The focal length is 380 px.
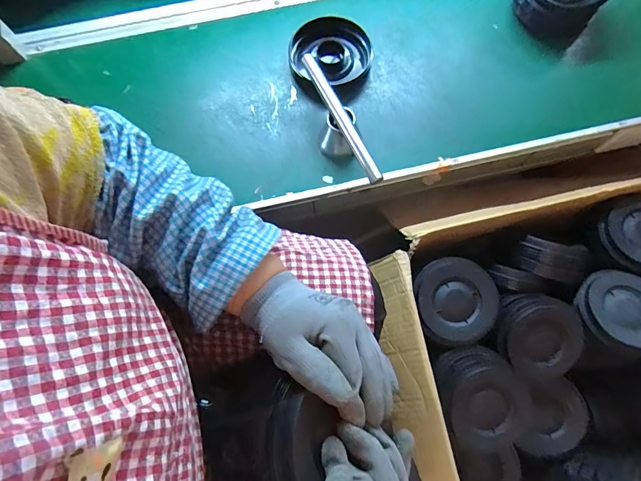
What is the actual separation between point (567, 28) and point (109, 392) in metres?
0.753

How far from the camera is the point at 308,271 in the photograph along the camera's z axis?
397 mm

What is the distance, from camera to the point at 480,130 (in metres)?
0.550

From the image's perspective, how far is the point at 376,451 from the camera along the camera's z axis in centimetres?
28.6

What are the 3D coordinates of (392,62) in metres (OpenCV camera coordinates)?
(0.112, -0.277, 0.592)

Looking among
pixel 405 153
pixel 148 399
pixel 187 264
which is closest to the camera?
pixel 148 399

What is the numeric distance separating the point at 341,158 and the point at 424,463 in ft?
1.344

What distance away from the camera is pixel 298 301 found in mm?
308

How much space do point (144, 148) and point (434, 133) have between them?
0.402 metres

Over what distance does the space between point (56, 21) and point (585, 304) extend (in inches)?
36.63

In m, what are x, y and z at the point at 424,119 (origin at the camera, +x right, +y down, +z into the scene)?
(0.155, -0.180, 0.566)

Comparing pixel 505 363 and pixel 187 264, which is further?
pixel 505 363

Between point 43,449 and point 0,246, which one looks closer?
point 43,449

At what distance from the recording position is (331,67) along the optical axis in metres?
0.572

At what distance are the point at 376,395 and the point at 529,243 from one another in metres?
0.403

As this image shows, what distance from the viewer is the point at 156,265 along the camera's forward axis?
1.000 feet

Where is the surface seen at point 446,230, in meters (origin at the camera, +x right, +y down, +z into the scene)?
(0.183, -0.014, 0.551)

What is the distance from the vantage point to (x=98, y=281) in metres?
0.240

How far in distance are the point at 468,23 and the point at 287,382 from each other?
1.986 feet

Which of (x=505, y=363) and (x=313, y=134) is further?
(x=313, y=134)

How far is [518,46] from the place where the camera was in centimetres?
60.1

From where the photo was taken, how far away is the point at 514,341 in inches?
21.03

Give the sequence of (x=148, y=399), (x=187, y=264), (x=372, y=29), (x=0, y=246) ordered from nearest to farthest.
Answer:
(x=0, y=246) → (x=148, y=399) → (x=187, y=264) → (x=372, y=29)
